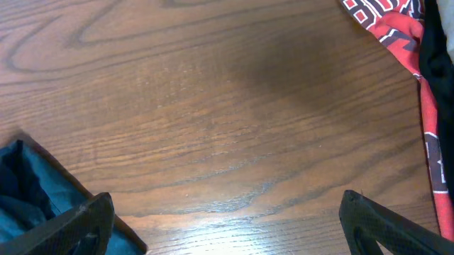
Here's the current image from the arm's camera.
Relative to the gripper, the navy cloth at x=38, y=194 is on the left.
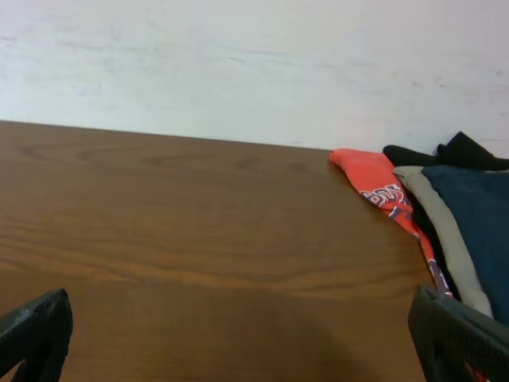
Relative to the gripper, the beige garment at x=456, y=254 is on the right.
